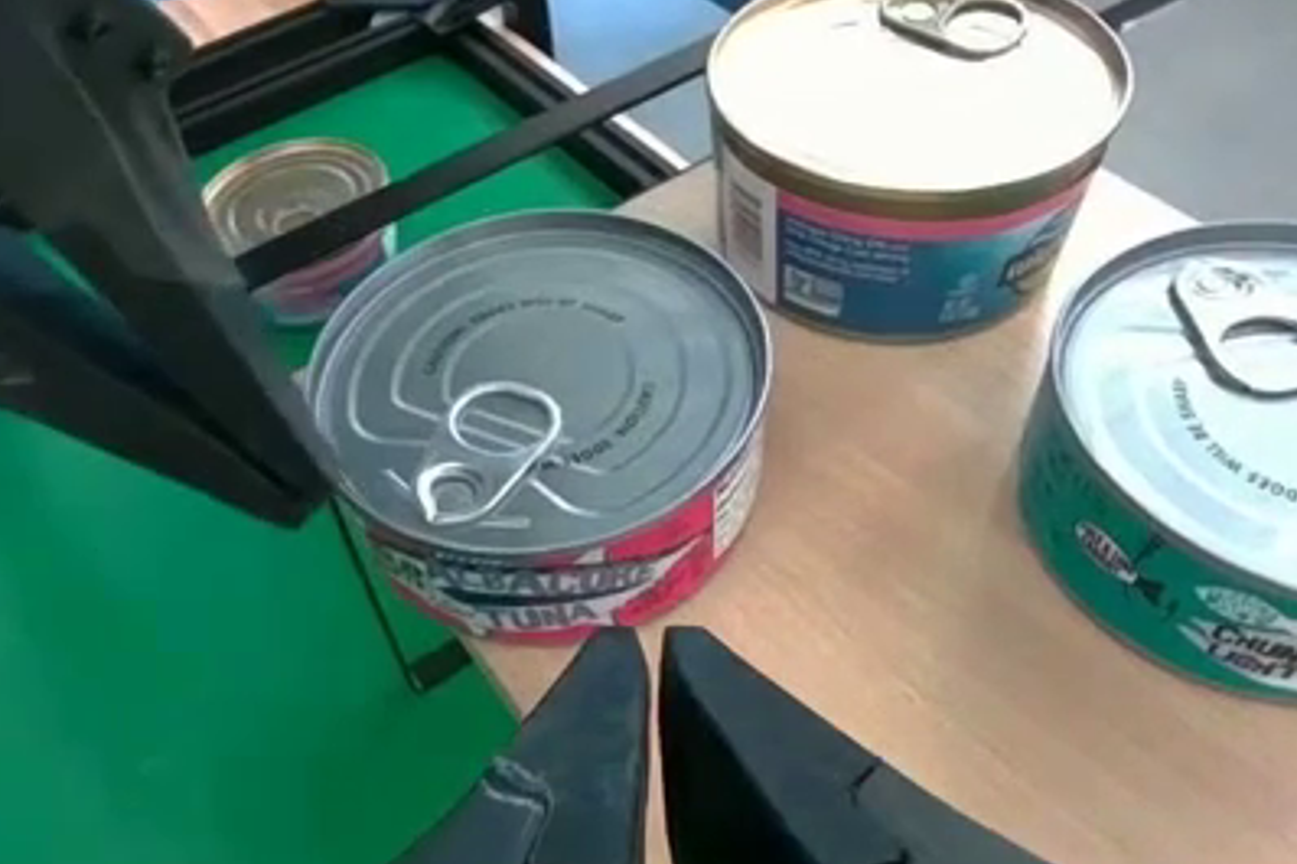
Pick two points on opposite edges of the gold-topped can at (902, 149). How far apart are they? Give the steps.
True span ≈ 7.3 cm
Edges: (718, 149), (1103, 149)
Apparent span = 1103 − 718 = 385 px
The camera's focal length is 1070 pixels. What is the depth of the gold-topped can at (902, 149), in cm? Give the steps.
Depth = focal length × true span ÷ apparent span = 1070 × 7.3 ÷ 385 = 20.3 cm
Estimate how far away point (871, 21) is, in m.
0.238
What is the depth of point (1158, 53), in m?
1.971
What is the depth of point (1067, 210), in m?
0.211
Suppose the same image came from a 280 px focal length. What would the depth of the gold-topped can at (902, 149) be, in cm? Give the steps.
Depth = focal length × true span ÷ apparent span = 280 × 7.3 ÷ 385 = 5.3 cm
